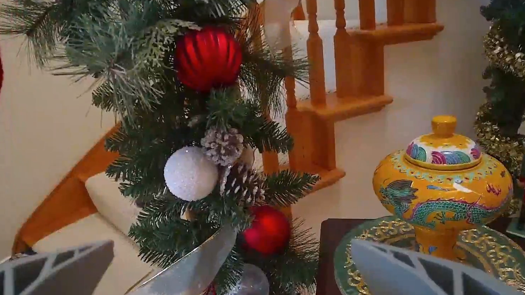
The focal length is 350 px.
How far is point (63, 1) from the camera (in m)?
0.430
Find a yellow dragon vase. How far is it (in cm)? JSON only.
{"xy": [442, 185], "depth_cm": 32.7}
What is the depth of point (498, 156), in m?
0.888
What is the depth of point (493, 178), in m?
0.322
